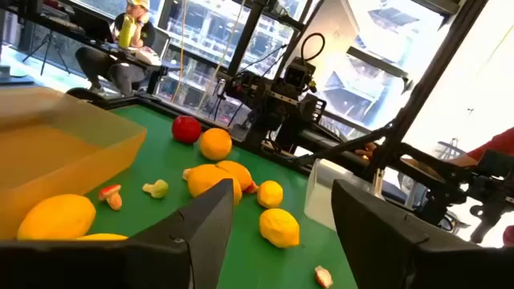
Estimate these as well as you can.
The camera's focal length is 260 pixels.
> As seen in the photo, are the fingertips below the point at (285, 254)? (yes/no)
No.
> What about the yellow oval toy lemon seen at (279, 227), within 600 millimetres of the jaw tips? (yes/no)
Yes.
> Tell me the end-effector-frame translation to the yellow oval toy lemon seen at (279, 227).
Right by 18 millimetres, down by 187 millimetres, forward by 223 millimetres.
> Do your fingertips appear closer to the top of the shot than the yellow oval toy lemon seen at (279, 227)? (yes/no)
Yes.
